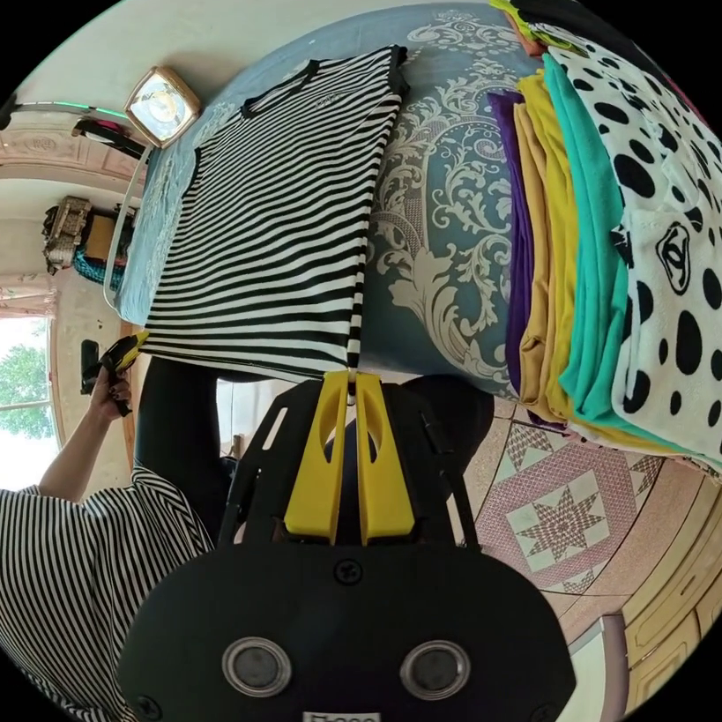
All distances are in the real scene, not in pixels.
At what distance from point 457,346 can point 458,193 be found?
6.96 inches

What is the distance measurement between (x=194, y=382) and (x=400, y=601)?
0.569 metres

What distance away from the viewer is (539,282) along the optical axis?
0.579ft

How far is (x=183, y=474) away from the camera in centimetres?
35.2

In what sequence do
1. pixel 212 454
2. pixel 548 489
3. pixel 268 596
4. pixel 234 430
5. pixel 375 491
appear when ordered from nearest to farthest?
pixel 268 596 < pixel 375 491 < pixel 212 454 < pixel 548 489 < pixel 234 430

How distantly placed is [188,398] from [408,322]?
18.32 inches

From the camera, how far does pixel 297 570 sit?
0.131 feet

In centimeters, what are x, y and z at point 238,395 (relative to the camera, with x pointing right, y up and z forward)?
(-70.5, -18.9, 130.1)

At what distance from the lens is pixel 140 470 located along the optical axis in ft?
1.079

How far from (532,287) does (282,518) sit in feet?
0.776

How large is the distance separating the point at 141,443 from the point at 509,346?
0.631m

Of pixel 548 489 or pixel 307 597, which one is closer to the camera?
pixel 307 597

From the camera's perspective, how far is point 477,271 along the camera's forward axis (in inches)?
8.91

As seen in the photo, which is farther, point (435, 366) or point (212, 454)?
point (212, 454)

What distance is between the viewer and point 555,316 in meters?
0.159

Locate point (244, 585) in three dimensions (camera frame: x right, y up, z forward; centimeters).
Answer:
(-2.5, -4.7, 3.5)

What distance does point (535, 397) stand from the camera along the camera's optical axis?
0.177 meters

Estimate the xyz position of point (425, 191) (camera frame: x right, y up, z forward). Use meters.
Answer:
(0.077, 0.201, 0.252)

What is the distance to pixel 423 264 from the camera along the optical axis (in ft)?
0.822

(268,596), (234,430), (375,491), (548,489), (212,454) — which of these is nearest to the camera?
(268,596)

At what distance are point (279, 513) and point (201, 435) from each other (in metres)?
0.490

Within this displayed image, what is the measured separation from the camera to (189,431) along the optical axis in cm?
40.8

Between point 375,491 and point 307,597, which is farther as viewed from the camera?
point 375,491
